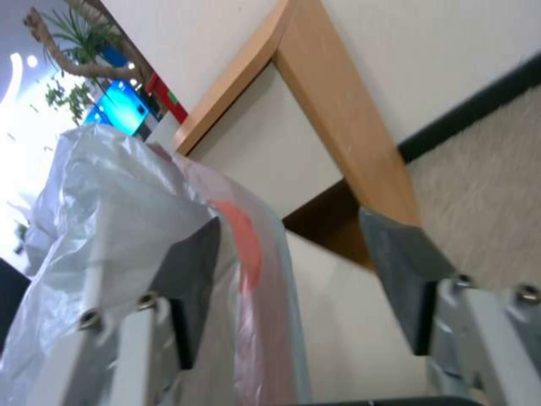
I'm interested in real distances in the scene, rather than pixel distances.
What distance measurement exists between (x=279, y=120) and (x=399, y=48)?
1.424ft

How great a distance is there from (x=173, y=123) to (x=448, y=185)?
0.918 metres

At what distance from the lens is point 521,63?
0.609m

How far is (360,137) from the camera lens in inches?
17.98

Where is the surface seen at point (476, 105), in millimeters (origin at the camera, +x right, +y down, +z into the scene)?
(504, -183, 666)

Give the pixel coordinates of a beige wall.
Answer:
[337,327]

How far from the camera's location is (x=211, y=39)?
26.57 inches

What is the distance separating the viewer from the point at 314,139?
365mm

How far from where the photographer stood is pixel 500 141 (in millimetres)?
597

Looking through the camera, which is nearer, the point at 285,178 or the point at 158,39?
the point at 285,178

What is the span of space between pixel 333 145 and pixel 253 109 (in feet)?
0.360

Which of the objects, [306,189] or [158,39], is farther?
[158,39]

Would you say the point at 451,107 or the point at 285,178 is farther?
the point at 451,107

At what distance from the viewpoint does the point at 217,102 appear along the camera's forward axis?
34.4 centimetres

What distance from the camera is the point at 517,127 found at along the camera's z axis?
23.09 inches

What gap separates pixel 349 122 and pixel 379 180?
3.68 inches

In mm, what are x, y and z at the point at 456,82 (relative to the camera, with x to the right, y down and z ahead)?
(444, -220, 649)

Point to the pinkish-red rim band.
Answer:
(245,242)

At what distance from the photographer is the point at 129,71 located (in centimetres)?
116.7
